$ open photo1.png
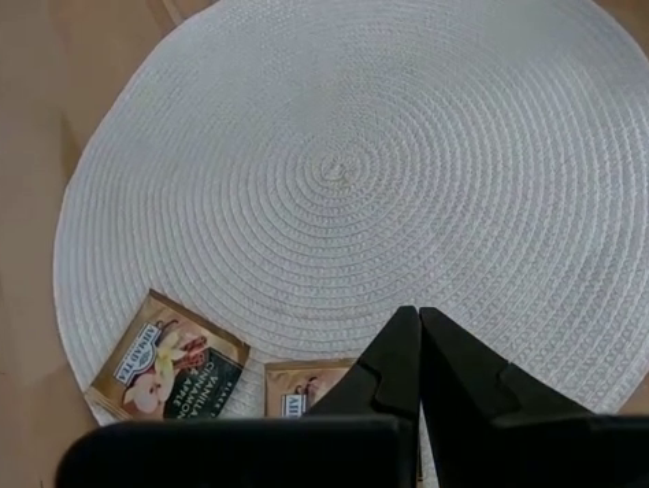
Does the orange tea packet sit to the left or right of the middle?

Left.

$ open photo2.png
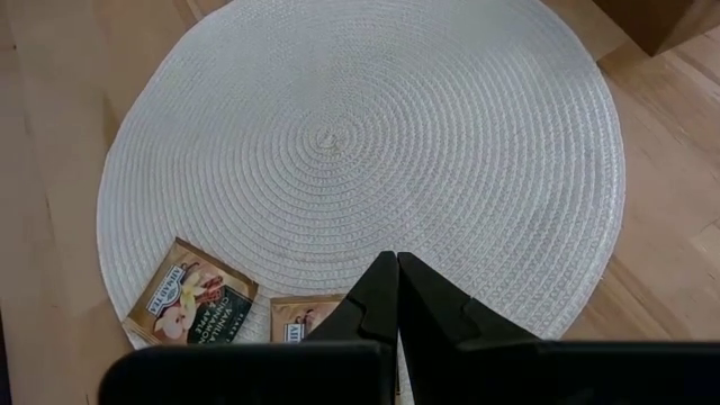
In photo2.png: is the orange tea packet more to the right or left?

Left.

